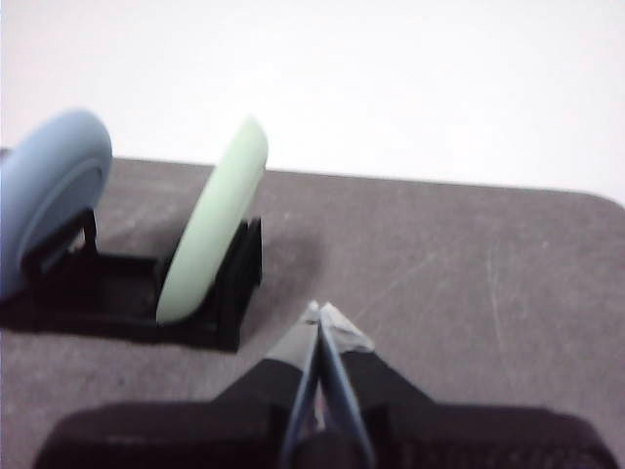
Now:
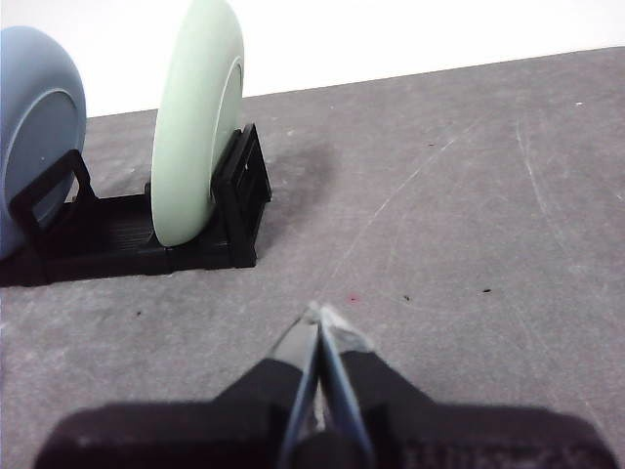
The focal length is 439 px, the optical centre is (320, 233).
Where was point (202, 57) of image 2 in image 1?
[236, 177]
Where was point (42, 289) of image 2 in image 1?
[30, 338]
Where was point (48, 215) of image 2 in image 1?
[50, 264]
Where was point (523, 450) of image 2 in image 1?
on the gripper
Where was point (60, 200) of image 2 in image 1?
[63, 249]
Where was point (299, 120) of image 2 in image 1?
[297, 204]
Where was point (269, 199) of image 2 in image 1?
[259, 284]
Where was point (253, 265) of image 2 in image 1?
[235, 350]
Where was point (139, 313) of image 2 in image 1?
[121, 382]
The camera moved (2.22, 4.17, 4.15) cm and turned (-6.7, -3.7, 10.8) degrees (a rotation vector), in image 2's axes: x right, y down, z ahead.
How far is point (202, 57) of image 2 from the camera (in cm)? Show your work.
Same point in image 1: (236, 177)
Lens distortion: small
Without the rotation = (236, 177) rotated by (6.7, 3.7, -10.8) degrees = (250, 139)
Shift in y = 139 − 57 = 82 px
Pixels from centre = 139 − 233 = -94 px
Depth = (focal length × move down − pixels from centre × move ahead) ÷ shift = (439 × 4.17 − (-94) × 4.15) ÷ 82 = (1830.63 − (-390.1)) ÷ 82 = 2220.73 ÷ 82 = 27.1 cm
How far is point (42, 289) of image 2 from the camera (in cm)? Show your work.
Same point in image 1: (30, 338)
Lens distortion: small
Without the rotation = (30, 338) rotated by (6.7, 3.7, -10.8) degrees = (94, 329)
Shift in x = 94 − 42 = 52 px
Pixels from centre = 94 − 320 = -226 px
Depth = (focal length × move right − pixels from centre × move ahead) ÷ shift = (439 × 2.22 − (-226) × 4.15) ÷ 52 = (974.58 − (-937.9)) ÷ 52 = 1912.48 ÷ 52 = 36.8 cm
